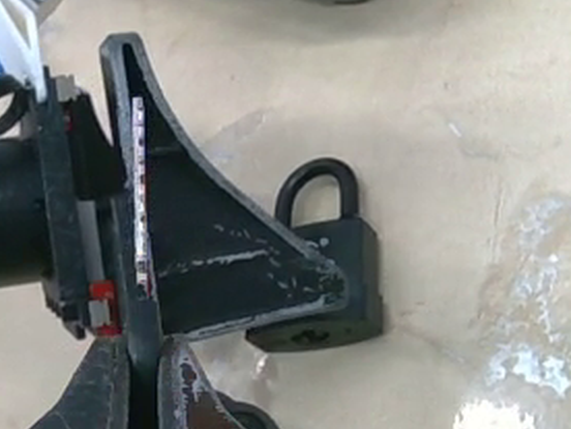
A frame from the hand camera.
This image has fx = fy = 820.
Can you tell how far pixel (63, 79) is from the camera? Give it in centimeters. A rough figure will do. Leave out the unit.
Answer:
28
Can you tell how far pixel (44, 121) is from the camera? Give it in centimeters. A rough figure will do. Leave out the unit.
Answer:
27
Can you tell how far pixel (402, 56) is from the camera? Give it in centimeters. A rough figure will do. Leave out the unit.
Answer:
40
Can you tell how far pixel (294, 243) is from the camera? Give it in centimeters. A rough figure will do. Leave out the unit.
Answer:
29
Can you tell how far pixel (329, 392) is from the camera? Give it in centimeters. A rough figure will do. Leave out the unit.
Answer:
35
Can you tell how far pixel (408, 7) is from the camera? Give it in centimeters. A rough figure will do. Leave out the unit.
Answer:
41
